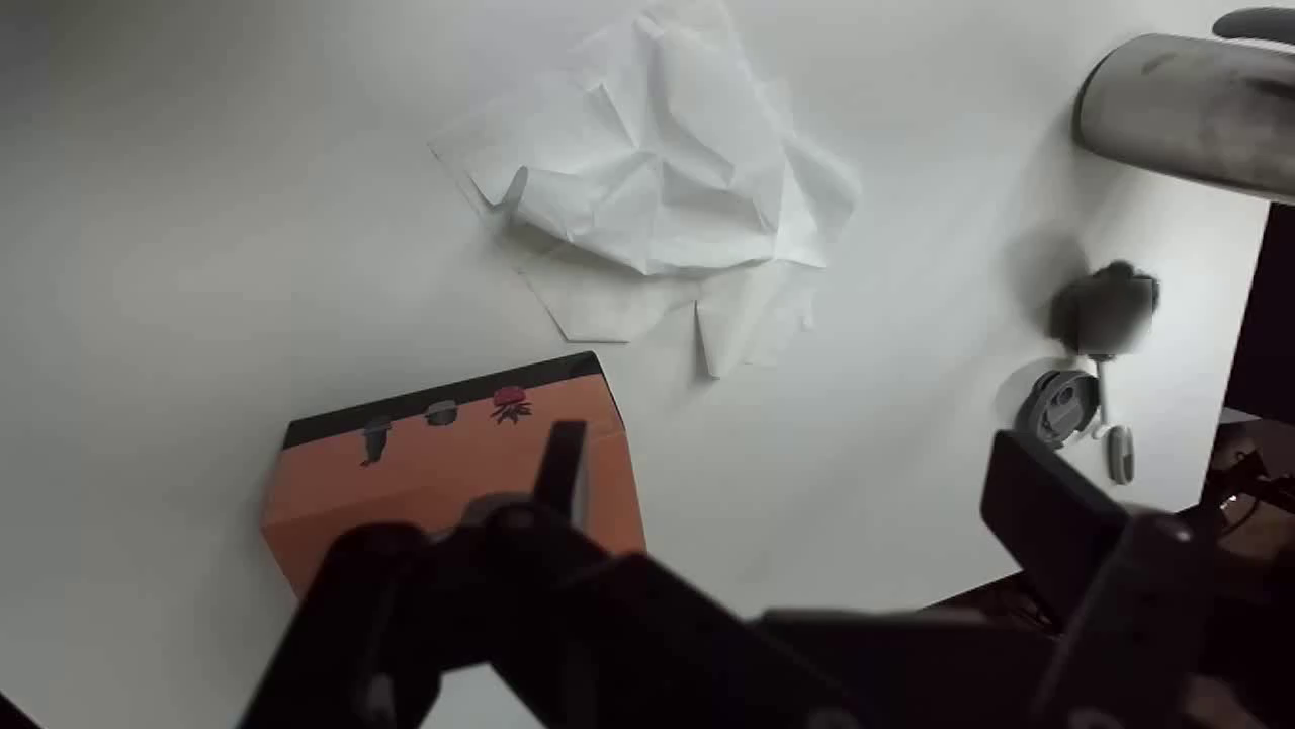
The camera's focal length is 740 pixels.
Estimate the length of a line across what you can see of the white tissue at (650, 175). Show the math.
True span ~ 29.3 cm
Opposite edges: (565, 56), (776, 353)
Span in the image = sqrt((776 - 565)**2 + (353 - 56)**2) = 364 px
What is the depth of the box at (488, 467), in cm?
48.6
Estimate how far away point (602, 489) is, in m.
0.514
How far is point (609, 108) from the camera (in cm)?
51.0
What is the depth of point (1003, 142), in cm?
60.6
